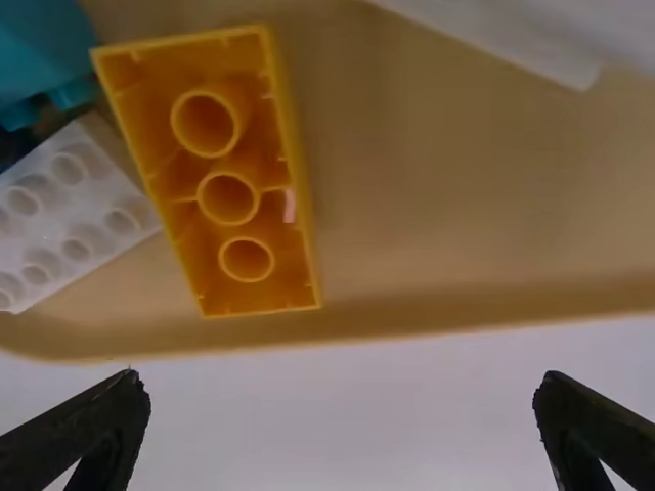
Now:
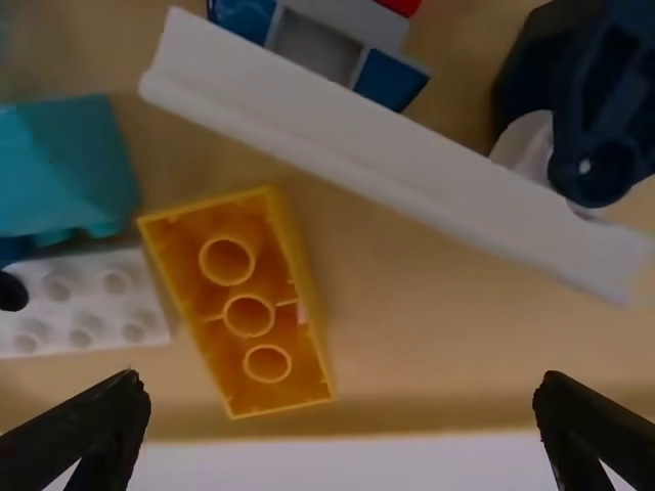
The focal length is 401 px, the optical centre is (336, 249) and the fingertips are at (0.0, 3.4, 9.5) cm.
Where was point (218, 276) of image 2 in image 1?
[194, 144]
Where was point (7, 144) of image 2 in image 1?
out of view
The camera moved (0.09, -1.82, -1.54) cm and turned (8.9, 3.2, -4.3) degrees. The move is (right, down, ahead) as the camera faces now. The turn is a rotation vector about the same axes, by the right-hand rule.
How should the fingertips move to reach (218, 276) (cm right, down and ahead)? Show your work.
Same point in image 1: (194, 144)
Lens distortion: small
With the camera's turn undone = (194, 144) rotated by (-8.9, -3.2, 4.3) degrees = (179, 196)
Shift in y = 196 - 276 = -80 px
Pixels from centre = 196 - 249 = -53 px
Depth = (focal length × move down - pixels from centre × move ahead) / shift = (401 × (-1.82) - (-53) × (-1.54)) / (-80) = (-729.82 - 81.62) / (-80) = -811.44 / (-80) = 10.1 cm
Right of the camera = (x - centre x) × depth / focal length = (218 - 336) × 10.1 / 401 = -3.0 cm
Down from the camera = (y - centre y) × depth / focal length = (276 - 249) × 10.1 / 401 = 0.7 cm
From the fingertips = (right, down, depth) - fingertips = (-3.0, 0.7, 10.1) - (0.0, 3.4, 9.5) = (-3.0, -2.7, 0.6) cm
Would closing now pinch that exact spot? no
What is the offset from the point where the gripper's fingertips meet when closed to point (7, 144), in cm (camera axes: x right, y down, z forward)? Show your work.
Same point in image 1: out of view, so can't triangulate
Depth by eye ≈ 7.9 cm
Right of the camera = (x - centre x) × depth / focal length = (7 - 336) × 7.9 / 401 = -6.5 cm
Down from the camera = (y - centre y) × depth / focal length = (144 - 249) × 7.9 / 401 = -2.1 cm
From the fingertips = (right, down, depth) - fingertips = (-6.5, -2.1, 7.9) - (0.0, 3.4, 9.5) = (-6.5, -5.5, -1.6) cm
Would closing now pinch that exact spot? no
